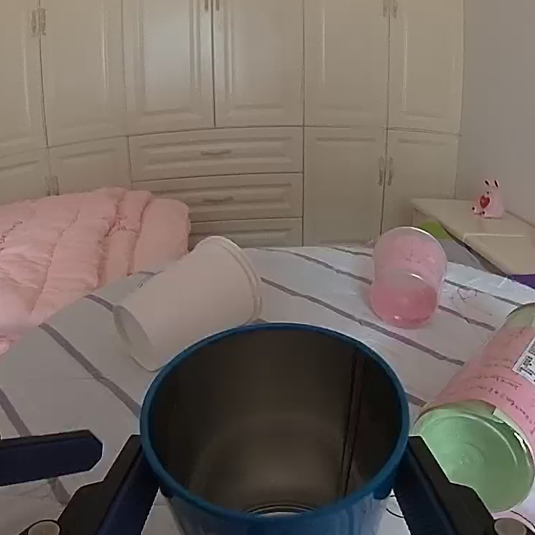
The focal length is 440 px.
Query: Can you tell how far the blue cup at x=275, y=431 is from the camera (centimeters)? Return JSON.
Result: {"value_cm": 15.4}
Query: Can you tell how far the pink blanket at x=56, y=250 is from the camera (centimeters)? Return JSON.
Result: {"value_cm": 99.0}
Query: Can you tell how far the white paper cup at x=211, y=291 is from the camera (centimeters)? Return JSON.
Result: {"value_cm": 30.1}
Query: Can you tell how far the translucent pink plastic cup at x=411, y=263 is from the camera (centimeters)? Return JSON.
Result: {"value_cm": 32.8}
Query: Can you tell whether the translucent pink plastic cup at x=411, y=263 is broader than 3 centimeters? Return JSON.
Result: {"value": true}
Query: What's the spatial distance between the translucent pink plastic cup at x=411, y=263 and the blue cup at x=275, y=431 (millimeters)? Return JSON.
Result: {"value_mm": 222}
